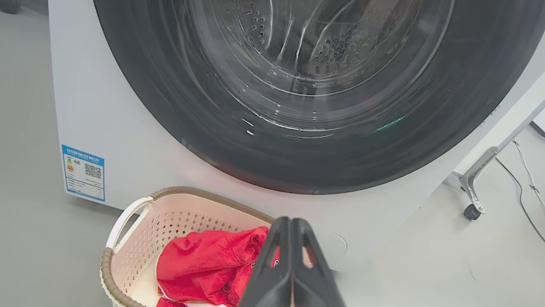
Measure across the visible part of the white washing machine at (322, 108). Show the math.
Actual size ≈ 54.6 cm
Endpoints: (56, 108), (494, 108)
Size in pixels = 494 − 56 = 438 px
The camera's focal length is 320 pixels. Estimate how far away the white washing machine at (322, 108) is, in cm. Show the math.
Distance = focal length × actual size / size in pixels = 320 × 54.6 / 438 = 39.9 cm
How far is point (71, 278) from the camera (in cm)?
46.1
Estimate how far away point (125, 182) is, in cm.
49.3
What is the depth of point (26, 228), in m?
0.483
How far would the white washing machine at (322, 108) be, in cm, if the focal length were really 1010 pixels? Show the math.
Distance = focal length × actual size / size in pixels = 1010 × 54.6 / 438 = 125.9 cm
